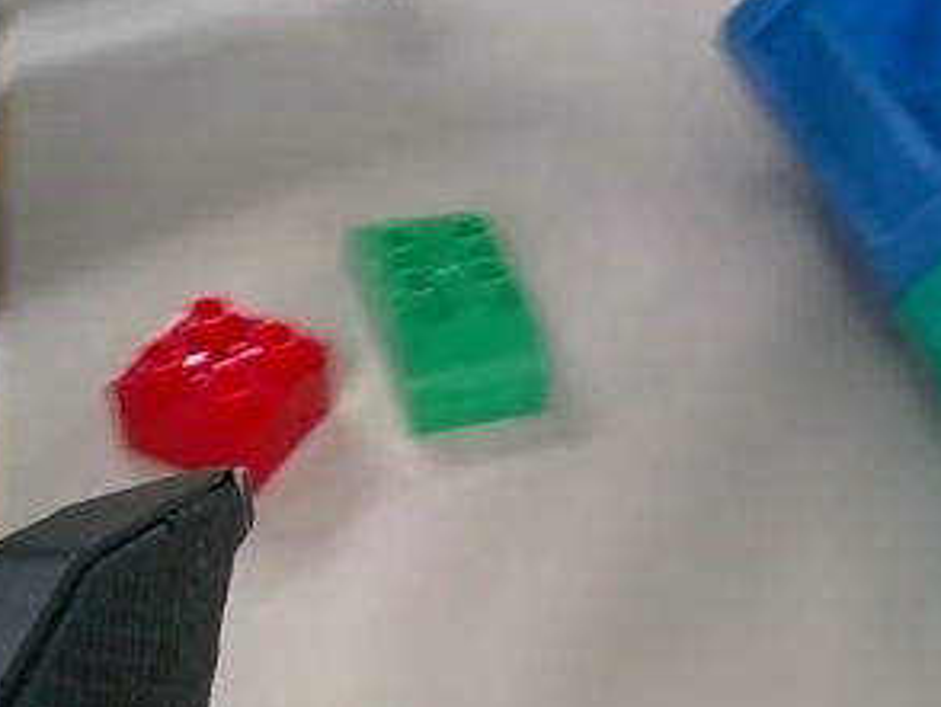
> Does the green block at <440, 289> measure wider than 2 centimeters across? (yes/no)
Yes.
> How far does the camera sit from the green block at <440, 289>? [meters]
0.279 meters or so.
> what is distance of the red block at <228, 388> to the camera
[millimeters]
Looks like 245 millimeters.
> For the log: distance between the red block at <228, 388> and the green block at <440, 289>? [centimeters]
I'd say 5.4 centimeters.
